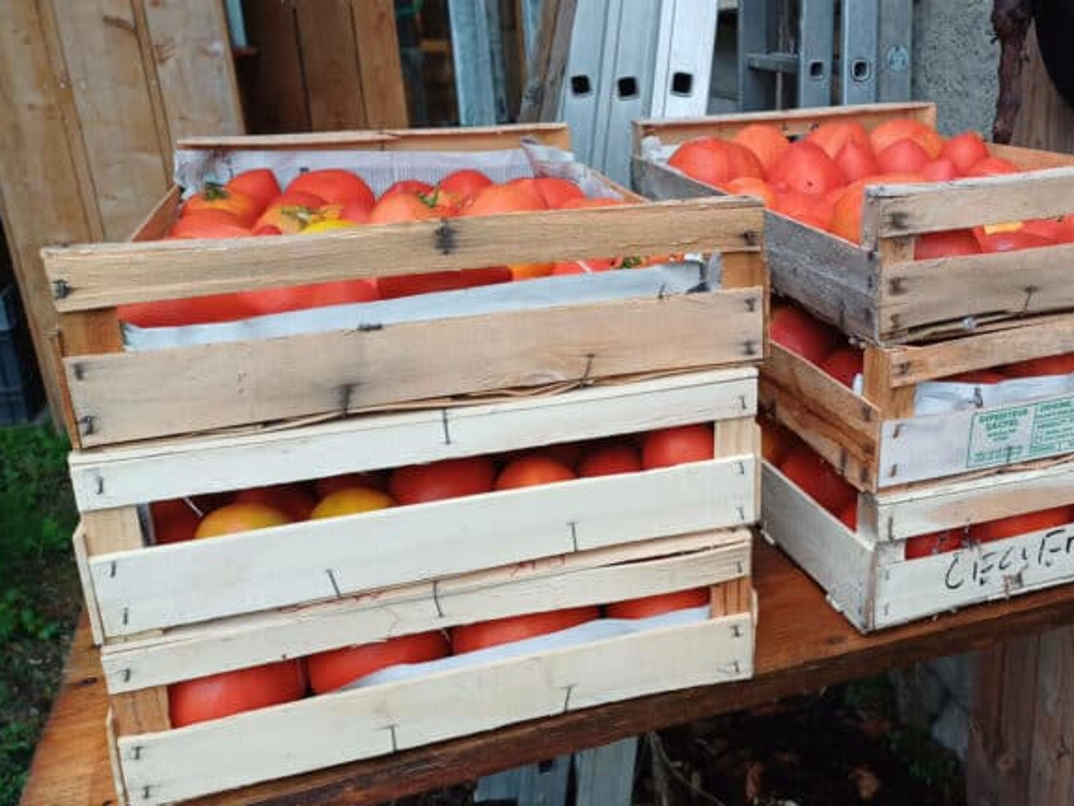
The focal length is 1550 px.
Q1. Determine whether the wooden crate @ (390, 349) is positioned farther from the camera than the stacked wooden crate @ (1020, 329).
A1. No

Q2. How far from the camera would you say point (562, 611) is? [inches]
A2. Approx. 38.3 inches

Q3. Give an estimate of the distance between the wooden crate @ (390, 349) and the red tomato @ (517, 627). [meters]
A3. Approx. 0.195 meters

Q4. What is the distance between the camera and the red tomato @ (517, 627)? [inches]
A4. Approx. 38.0 inches

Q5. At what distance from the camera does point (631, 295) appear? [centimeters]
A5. Approx. 95.1 centimeters

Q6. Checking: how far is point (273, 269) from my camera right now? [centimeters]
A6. Approx. 86.8 centimeters

